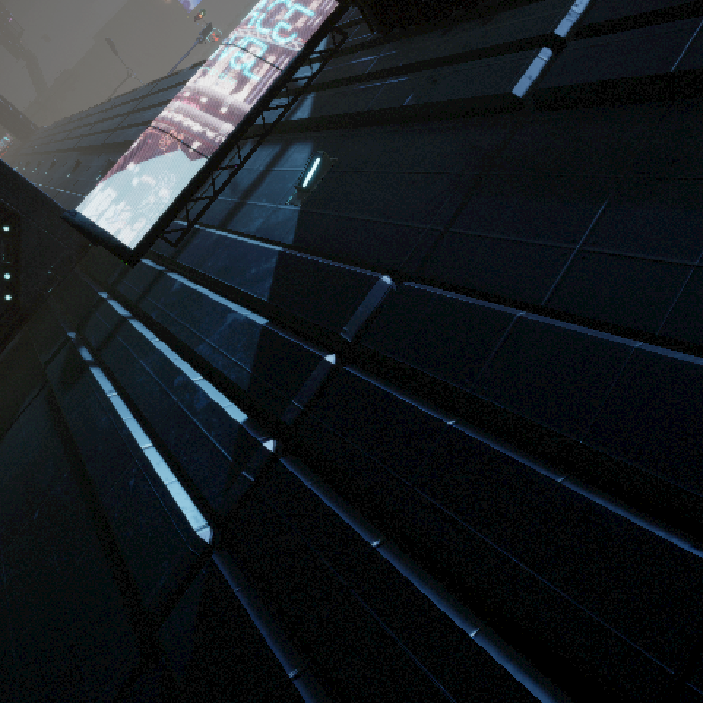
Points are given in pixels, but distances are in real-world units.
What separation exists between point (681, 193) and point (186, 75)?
16.7m

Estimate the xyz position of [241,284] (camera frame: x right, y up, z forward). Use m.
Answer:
(-1.42, 0.87, 5.81)

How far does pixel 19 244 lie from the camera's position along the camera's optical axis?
9.34m

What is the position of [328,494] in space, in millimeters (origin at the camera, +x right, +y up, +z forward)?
(-196, -1067, 3623)

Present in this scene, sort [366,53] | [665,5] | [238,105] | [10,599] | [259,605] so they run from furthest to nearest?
[238,105], [366,53], [10,599], [665,5], [259,605]

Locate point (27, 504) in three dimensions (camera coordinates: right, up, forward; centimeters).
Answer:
(-448, -210, 621)

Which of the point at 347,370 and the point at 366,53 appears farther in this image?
the point at 366,53

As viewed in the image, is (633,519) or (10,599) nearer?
(633,519)

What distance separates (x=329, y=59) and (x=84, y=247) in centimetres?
684

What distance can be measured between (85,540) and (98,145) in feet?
59.4

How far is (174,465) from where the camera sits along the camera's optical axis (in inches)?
197

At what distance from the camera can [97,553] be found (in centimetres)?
492

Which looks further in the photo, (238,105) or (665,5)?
(238,105)

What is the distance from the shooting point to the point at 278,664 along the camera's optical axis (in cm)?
311

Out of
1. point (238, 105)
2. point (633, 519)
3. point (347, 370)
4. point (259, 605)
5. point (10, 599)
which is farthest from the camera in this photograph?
point (238, 105)

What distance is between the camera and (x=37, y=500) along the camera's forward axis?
20.1 ft

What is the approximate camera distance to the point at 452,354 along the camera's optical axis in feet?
11.9

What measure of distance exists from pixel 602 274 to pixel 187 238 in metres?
6.19

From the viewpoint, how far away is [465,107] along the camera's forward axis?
5348 mm

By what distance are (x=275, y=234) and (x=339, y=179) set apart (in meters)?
1.18

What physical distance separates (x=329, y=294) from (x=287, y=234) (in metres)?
1.94

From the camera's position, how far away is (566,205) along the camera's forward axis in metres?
4.07

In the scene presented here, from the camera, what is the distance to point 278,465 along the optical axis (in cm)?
396
